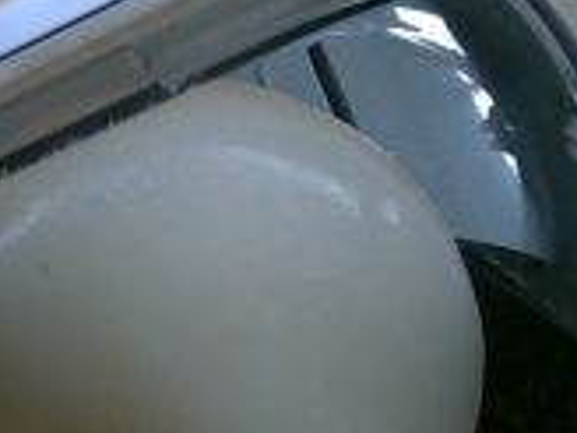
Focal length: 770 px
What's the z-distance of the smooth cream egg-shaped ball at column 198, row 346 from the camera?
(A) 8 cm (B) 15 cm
(A) 8 cm
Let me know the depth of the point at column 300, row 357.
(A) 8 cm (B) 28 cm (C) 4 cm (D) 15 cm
(A) 8 cm
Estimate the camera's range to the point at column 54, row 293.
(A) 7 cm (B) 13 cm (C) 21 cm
(A) 7 cm
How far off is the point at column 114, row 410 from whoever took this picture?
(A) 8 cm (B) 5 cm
(A) 8 cm
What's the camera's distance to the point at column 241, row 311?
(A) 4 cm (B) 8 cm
(B) 8 cm
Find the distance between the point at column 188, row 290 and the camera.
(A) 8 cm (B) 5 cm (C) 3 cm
(A) 8 cm
